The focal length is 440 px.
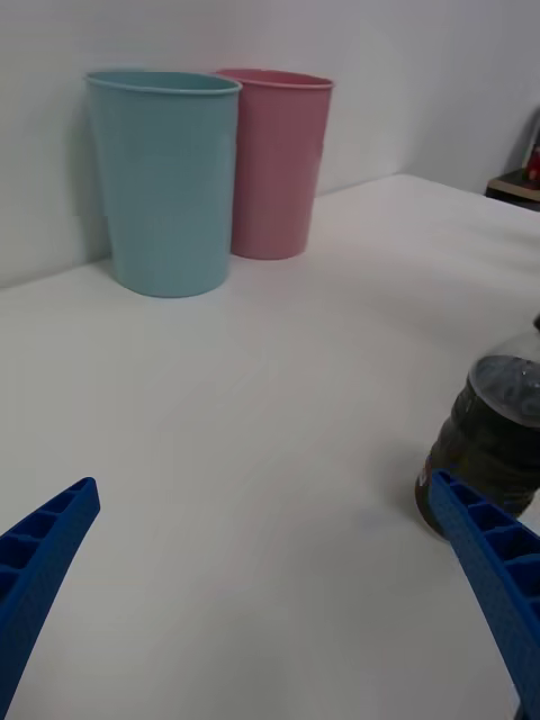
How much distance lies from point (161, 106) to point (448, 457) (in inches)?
15.35

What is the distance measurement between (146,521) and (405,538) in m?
0.178

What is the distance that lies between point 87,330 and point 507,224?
808mm

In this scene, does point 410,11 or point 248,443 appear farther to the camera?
point 410,11

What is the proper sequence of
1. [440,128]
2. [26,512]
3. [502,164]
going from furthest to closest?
[502,164] → [440,128] → [26,512]

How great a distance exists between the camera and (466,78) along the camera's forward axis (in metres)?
1.104

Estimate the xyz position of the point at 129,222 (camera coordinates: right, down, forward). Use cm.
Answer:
(-15.4, -15.6, 49.0)

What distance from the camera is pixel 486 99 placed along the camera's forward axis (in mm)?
1241

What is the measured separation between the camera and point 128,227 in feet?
1.624

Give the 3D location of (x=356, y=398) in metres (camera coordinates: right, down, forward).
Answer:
(0.082, 0.034, 0.416)

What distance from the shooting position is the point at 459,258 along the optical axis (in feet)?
2.328

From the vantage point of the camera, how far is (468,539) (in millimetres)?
119

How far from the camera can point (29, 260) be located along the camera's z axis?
0.542m

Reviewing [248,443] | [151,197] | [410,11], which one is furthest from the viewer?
[410,11]

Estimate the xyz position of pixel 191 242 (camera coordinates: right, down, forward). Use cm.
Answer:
(-8.8, -13.7, 50.6)

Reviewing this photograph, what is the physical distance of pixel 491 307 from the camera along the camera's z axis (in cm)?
58.3

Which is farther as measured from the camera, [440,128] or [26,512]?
[440,128]

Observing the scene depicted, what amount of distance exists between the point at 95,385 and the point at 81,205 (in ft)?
0.904

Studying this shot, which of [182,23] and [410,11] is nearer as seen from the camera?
[182,23]

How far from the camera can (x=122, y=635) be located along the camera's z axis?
0.243 m

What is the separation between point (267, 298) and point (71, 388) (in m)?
0.259

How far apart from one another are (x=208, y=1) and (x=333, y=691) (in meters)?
0.705

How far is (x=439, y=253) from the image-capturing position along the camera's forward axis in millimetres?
716
